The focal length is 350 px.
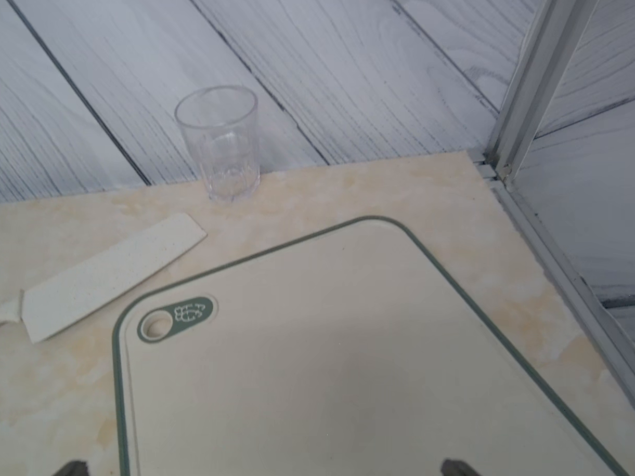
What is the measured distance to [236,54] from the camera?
1.258 feet

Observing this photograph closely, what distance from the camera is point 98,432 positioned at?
0.712 ft

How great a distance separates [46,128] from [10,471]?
36.1 centimetres

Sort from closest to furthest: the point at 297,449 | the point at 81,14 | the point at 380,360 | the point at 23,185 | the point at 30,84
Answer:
1. the point at 297,449
2. the point at 380,360
3. the point at 81,14
4. the point at 30,84
5. the point at 23,185

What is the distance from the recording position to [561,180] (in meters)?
0.403

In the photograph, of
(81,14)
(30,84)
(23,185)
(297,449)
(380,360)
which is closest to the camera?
(297,449)

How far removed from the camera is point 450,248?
0.337 metres

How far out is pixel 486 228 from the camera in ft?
1.167

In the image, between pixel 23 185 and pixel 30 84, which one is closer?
pixel 30 84

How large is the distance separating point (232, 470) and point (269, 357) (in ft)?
0.243

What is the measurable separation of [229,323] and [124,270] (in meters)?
0.123

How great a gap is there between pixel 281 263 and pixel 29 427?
22.5 centimetres

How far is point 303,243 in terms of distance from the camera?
1.105 feet

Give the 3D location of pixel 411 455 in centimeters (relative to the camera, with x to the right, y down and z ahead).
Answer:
(5.6, 12.6, 22.0)

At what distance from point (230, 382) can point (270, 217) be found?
0.167 m

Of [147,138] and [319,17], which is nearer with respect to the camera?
[319,17]

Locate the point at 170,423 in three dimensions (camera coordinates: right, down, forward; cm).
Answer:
(-10.2, 12.0, 22.3)

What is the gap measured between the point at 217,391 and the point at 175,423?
0.034 meters

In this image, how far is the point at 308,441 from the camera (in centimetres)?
22.1

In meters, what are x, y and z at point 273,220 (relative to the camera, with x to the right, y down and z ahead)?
(-0.048, -0.016, 0.360)

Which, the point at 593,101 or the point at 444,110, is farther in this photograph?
the point at 444,110

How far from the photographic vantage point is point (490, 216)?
1.201 feet

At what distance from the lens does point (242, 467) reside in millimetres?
209
